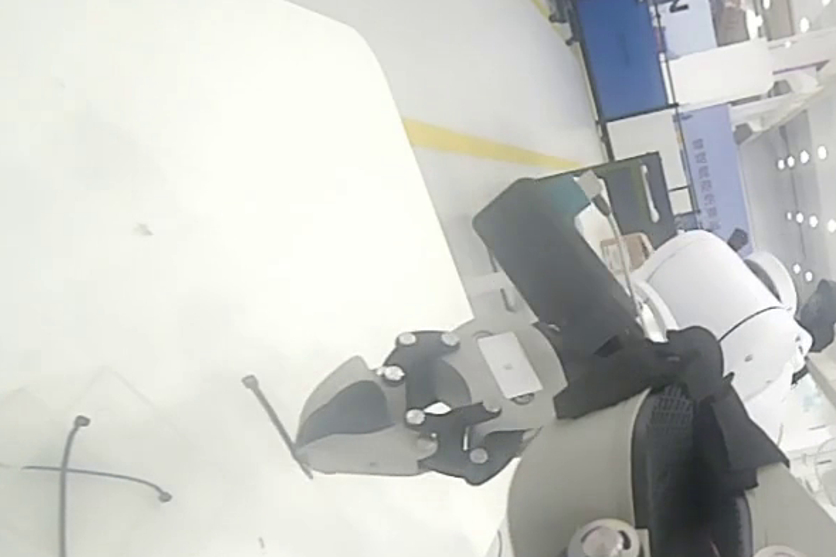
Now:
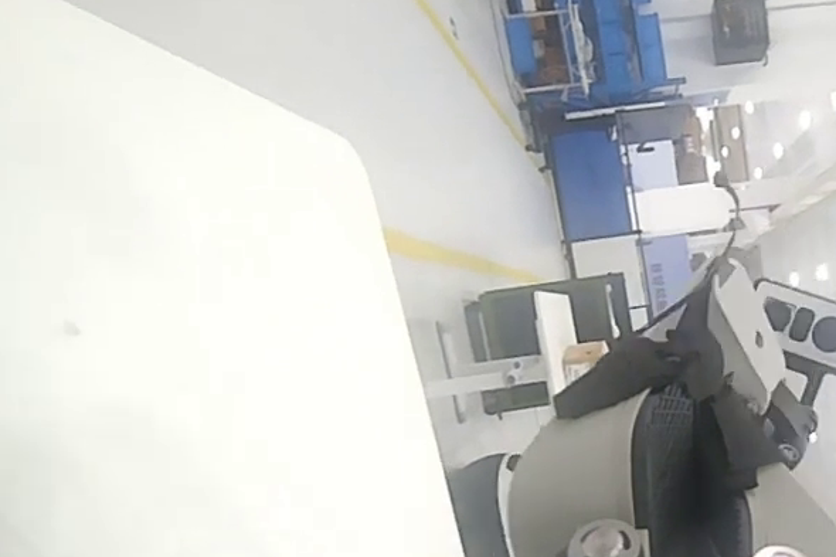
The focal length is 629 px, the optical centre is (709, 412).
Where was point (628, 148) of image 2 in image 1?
[659, 8]
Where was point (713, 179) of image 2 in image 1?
[754, 36]
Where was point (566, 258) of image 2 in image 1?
[602, 140]
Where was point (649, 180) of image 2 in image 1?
[685, 45]
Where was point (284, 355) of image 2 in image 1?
[328, 249]
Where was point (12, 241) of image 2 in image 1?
[84, 156]
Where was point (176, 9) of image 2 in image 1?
out of view
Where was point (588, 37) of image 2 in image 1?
out of view
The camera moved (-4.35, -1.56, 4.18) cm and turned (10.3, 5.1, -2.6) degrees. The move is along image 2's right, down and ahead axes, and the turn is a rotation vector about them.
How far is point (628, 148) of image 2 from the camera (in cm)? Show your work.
Match in image 1: (659, 8)
Lens distortion: small
Corrected for the turn = (659, 8) rotated by (-10.3, -5.1, 2.6) degrees = (624, 147)
Disparity in x = 624 - 628 = -4 px, too small to triangulate
Depth ≈ 613.2 cm
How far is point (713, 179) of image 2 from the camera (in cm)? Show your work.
Match in image 1: (754, 36)
Lens distortion: small
Corrected for the turn = (754, 36) rotated by (-10.3, -5.1, 2.6) degrees = (710, 178)
Disparity in x = 710 - 713 = -3 px, too small to triangulate
Depth ≈ 653.2 cm
